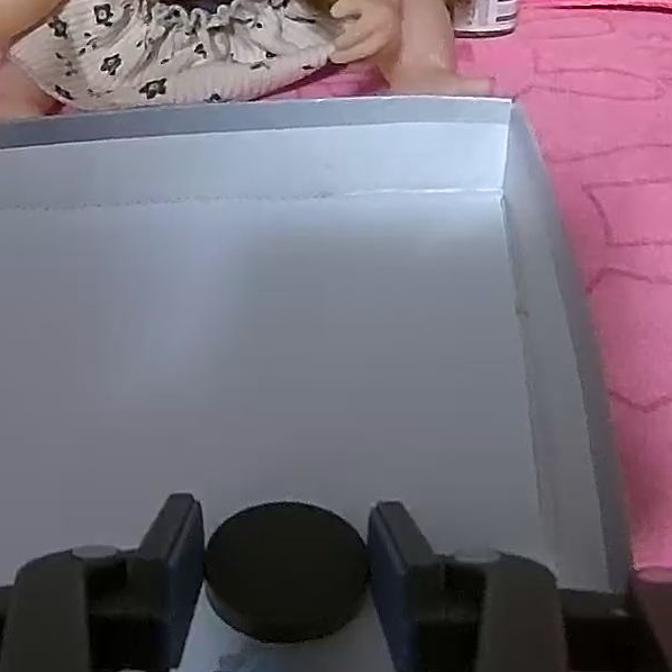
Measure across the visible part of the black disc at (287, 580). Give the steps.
True size: about 2.9 cm
Endpoints: (287, 501), (287, 644)
Apparent size = 644 - 501 = 143 px
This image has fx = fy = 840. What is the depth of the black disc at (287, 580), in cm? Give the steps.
Depth = focal length * true size / apparent size = 840 * 2.9 / 143 = 17.0 cm
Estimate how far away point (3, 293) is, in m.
0.24
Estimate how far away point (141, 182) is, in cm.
25.8
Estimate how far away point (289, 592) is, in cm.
15.7
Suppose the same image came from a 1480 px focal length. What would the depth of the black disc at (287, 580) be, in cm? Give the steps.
Depth = focal length * true size / apparent size = 1480 * 2.9 / 143 = 30.0 cm
